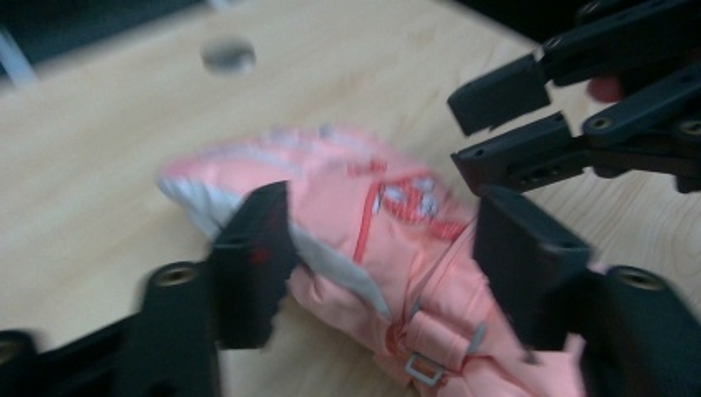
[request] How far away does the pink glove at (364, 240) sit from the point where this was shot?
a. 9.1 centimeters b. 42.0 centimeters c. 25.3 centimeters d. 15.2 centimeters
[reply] d
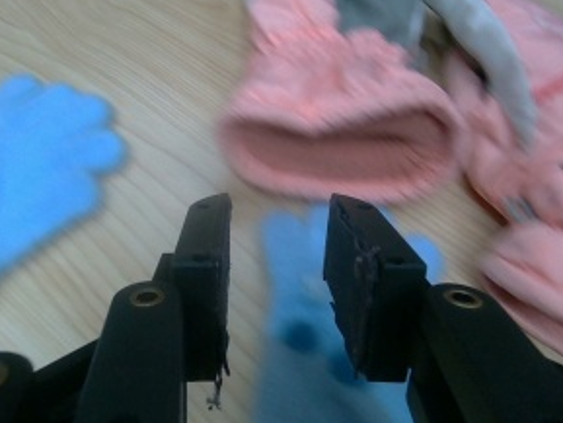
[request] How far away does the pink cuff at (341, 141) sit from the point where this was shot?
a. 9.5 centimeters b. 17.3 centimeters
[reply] b
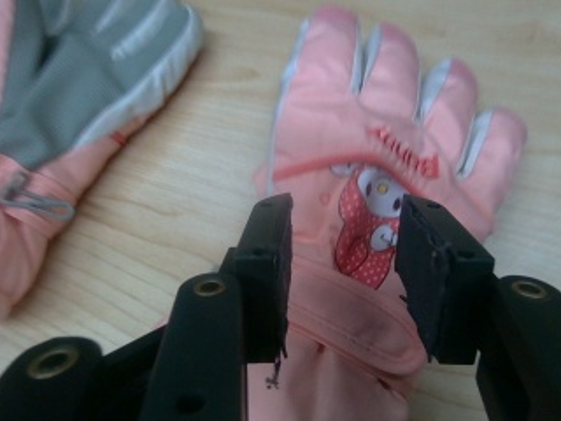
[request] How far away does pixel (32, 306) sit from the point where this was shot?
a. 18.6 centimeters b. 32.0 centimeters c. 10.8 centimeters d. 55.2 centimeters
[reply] a
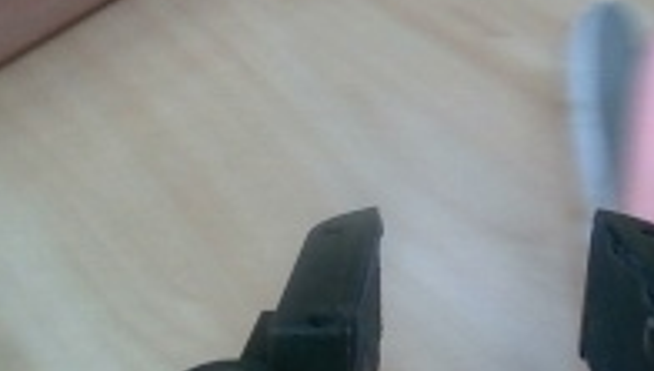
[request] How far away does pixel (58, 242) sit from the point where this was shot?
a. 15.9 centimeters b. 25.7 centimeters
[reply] b
